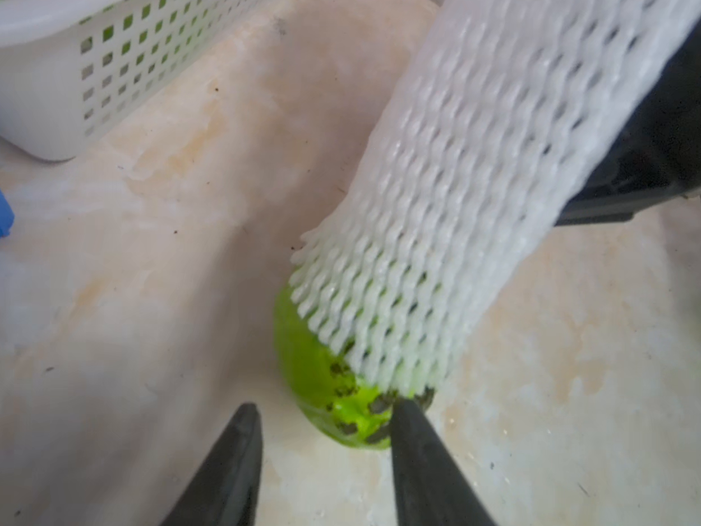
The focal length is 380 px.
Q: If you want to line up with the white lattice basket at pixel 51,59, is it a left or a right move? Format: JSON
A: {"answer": "left"}
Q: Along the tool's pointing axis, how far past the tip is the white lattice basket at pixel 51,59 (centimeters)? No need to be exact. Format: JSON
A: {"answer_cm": 7}
